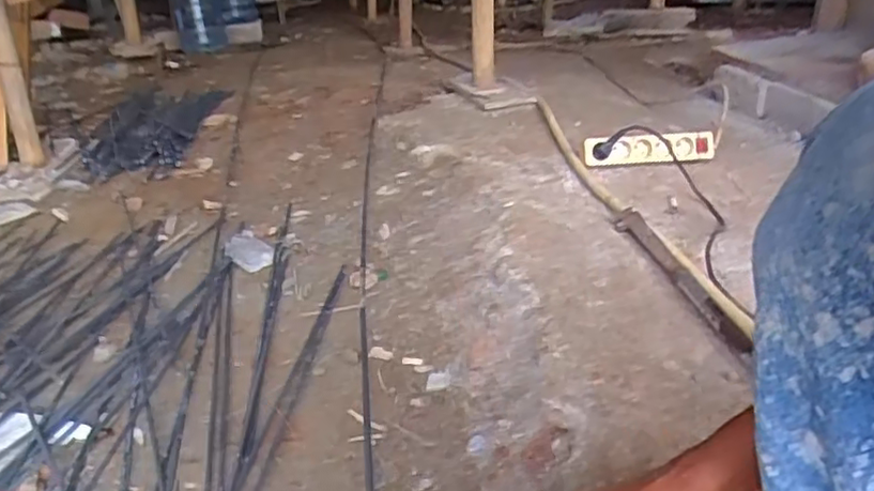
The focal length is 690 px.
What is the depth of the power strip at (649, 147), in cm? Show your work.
Opposite edges: (583, 153), (715, 146)
Real size ≈ 27.2 cm
Size in the image = √((715 - 583)² + (153 - 146)²) = 132 px
Distance = focal length · real size / size in the image = 690 · 27.2 / 132 = 142.2 cm
